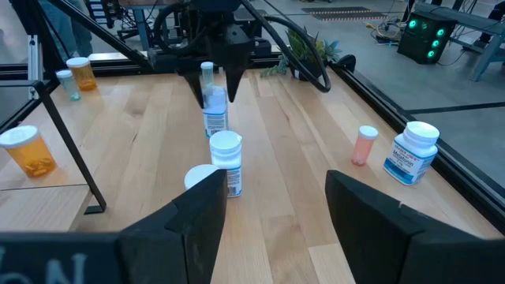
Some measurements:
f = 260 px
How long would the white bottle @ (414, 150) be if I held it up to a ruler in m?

0.091

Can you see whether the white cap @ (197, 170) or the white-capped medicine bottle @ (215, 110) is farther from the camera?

white-capped medicine bottle

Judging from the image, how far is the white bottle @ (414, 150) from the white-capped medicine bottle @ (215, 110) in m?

0.300

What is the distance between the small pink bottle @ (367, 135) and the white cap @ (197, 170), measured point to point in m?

0.248

